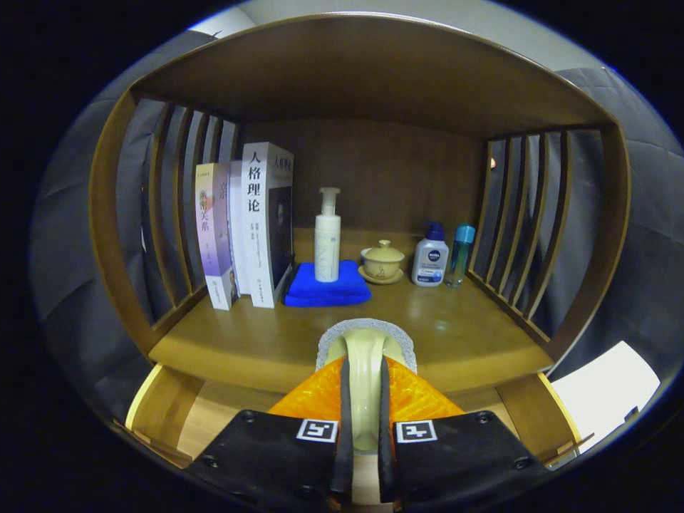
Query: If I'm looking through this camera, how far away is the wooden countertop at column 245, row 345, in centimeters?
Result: about 25.4 cm
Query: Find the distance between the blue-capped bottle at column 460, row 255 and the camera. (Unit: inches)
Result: about 15.6 in
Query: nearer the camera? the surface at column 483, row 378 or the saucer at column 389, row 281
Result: the surface at column 483, row 378
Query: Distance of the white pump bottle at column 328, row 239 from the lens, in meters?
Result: about 0.383 m
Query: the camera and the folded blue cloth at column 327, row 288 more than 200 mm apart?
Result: yes
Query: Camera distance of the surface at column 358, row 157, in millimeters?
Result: about 424 mm
